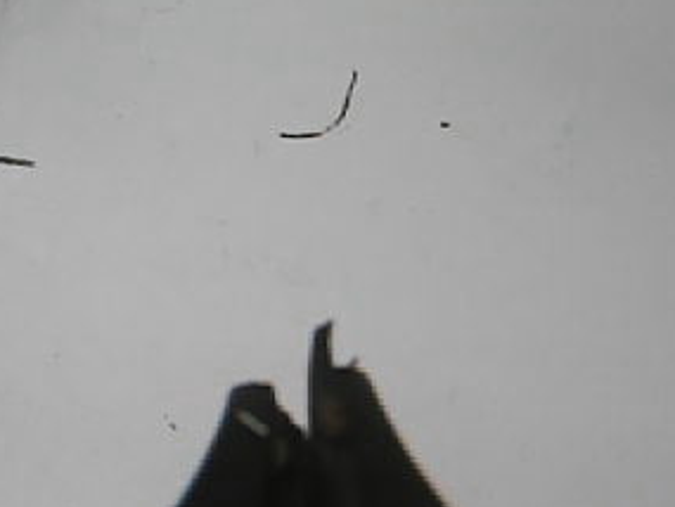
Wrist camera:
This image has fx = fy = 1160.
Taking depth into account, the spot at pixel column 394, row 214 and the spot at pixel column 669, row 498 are 119 millimetres apart.
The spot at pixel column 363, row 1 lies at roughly 418 millimetres from the camera.
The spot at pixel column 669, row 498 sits 355 millimetres from the camera.
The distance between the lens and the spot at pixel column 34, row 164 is 392 millimetres.
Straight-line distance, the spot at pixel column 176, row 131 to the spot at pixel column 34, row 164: 50 millimetres.
